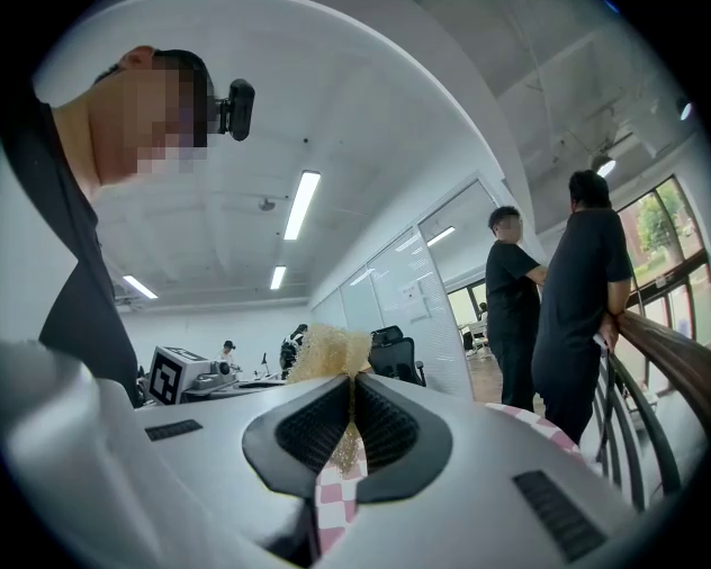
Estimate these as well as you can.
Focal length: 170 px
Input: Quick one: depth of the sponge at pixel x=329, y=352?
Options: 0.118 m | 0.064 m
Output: 0.118 m
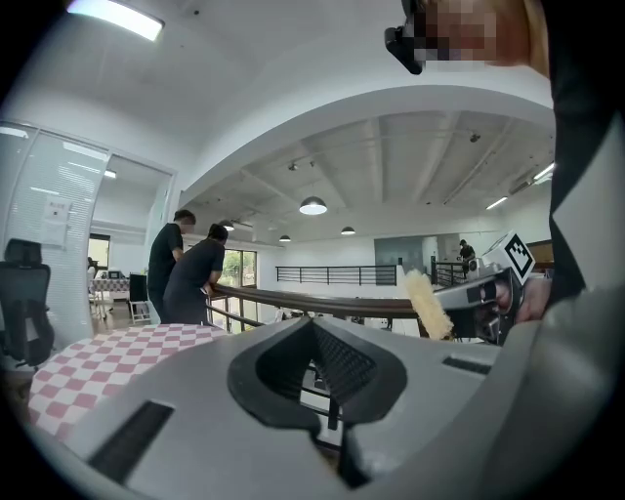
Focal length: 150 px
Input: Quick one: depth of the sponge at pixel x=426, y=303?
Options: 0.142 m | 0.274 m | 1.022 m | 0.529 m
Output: 0.142 m
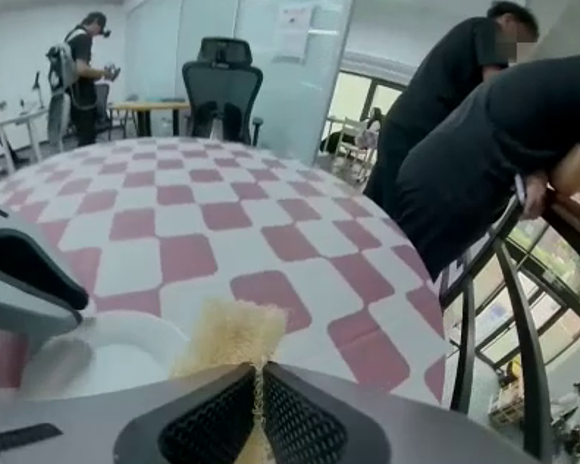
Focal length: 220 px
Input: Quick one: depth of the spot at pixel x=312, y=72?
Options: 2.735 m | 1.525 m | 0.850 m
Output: 1.525 m
